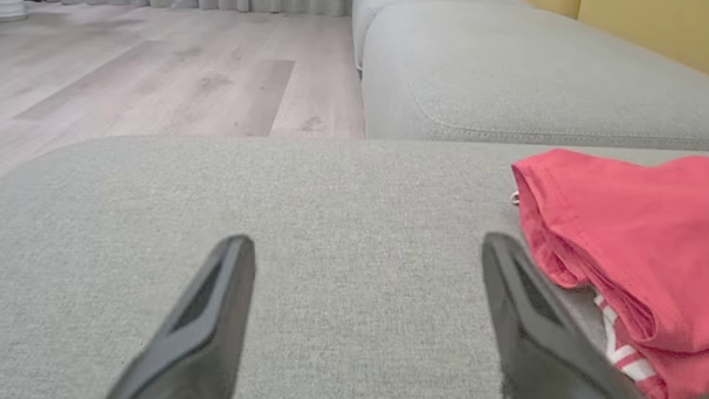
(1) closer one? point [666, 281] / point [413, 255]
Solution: Point [666, 281]
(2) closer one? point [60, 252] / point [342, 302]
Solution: Point [342, 302]
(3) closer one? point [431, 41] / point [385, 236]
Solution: Point [385, 236]
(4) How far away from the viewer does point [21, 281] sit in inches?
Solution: Approximately 11.4 inches
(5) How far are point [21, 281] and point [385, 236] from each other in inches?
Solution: Approximately 7.5 inches
